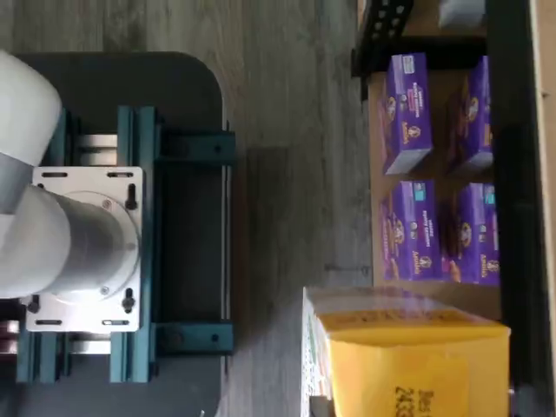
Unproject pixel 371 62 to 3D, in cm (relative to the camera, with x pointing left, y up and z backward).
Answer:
(-15.4, 27.7, -94.0)

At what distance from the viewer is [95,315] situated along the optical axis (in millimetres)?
597

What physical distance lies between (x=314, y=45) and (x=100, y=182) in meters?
0.609

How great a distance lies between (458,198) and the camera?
784mm

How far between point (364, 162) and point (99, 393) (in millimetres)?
628

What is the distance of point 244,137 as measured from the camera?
104.0 cm

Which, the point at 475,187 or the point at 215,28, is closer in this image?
the point at 475,187

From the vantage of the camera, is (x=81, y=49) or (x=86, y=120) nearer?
(x=86, y=120)

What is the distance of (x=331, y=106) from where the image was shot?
1044mm

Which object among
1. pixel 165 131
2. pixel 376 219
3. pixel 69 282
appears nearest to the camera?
pixel 69 282

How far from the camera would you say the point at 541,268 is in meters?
0.286

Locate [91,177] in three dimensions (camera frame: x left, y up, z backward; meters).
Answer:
(0.226, 0.047, -0.613)

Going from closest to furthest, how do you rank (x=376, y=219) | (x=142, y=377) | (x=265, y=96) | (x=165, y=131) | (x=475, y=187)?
1. (x=142, y=377)
2. (x=165, y=131)
3. (x=475, y=187)
4. (x=376, y=219)
5. (x=265, y=96)

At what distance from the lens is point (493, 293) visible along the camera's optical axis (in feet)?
2.981

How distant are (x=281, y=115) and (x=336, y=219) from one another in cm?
23.4

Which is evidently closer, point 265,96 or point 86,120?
point 86,120

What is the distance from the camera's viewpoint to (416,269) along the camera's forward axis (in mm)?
720

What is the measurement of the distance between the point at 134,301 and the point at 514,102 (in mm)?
449

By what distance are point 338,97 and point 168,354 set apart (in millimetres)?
633

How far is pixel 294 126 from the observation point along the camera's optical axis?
3.414 ft

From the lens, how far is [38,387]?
659 mm

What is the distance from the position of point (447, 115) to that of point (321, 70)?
0.909ft

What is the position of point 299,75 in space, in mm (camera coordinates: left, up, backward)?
(-28, 287, -1054)
